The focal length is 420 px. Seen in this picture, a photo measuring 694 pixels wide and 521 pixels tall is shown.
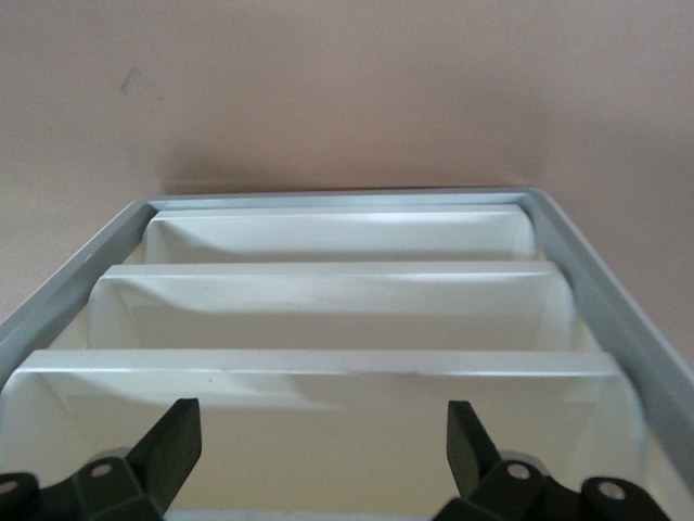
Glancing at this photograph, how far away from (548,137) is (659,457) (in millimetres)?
190

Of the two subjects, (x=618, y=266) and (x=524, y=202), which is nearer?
(x=524, y=202)

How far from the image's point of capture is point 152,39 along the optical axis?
24.8cm

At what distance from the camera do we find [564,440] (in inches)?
7.41

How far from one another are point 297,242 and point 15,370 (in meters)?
0.17

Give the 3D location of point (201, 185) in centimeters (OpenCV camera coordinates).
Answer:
(-10.7, -5.8, 30.1)

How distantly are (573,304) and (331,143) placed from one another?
0.17 m

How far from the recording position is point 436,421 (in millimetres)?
184

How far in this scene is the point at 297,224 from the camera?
0.29 m

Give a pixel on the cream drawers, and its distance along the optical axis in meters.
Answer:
(336, 294), 0.233 meters

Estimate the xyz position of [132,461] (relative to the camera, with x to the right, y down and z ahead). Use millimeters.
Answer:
(-59, 54, 114)

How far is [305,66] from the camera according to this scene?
250 millimetres

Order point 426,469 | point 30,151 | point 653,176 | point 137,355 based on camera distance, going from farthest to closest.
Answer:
point 30,151 → point 653,176 → point 426,469 → point 137,355

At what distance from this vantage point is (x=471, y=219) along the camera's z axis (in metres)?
0.28

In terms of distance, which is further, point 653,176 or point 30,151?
point 30,151

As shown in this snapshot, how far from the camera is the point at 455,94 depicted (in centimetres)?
25.4

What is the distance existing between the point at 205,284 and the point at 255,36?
147mm

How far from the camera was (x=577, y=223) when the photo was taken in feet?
0.97
